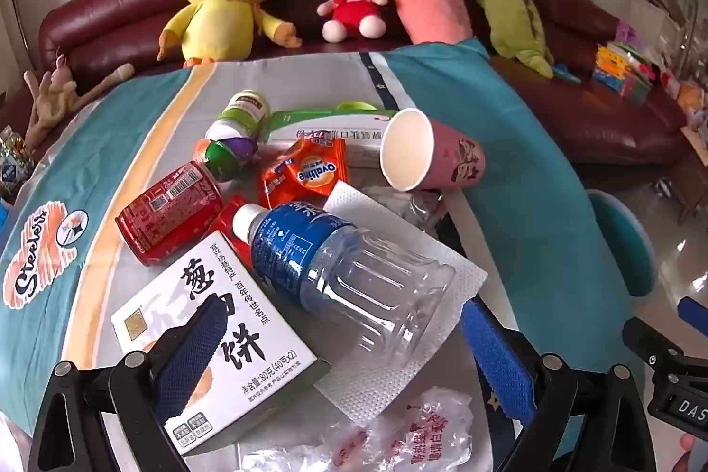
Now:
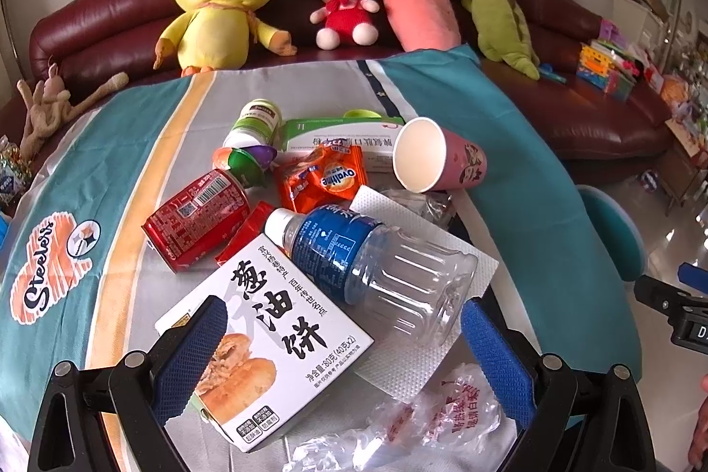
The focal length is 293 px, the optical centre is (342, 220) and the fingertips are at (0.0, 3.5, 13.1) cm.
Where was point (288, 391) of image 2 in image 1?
[223, 401]
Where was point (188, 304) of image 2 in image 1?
[140, 300]
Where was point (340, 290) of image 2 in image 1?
[295, 295]
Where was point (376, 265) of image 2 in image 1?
[333, 272]
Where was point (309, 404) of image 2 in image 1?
[247, 416]
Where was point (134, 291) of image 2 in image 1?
[110, 283]
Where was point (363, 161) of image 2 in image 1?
[346, 155]
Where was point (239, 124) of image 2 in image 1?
[222, 116]
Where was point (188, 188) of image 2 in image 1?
[163, 180]
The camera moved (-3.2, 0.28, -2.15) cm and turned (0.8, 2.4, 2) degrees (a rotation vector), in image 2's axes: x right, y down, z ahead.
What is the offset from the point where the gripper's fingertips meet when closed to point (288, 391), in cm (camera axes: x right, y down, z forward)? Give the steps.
Same point in image 1: (223, 401)
Lens distortion: too large to triangulate
Estimated depth: about 13.3 cm
Right of the camera: about -2.8 cm
Down from the camera: about 9.0 cm
Offset = (right, down, depth) - fingertips = (-2.8, 9.0, 13.3) - (0.0, 3.5, 13.1) = (-2.8, 5.5, 0.2) cm
Between the fingers? no
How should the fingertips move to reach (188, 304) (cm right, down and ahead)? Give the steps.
Same point in image 1: (140, 300)
Lens distortion: too large to triangulate
Estimated depth: about 16.0 cm
Right of the camera: about -9.6 cm
Down from the camera: about 5.3 cm
Offset = (right, down, depth) - fingertips = (-9.6, 5.3, 16.0) - (0.0, 3.5, 13.1) = (-9.6, 1.8, 2.9) cm
Between the fingers? no
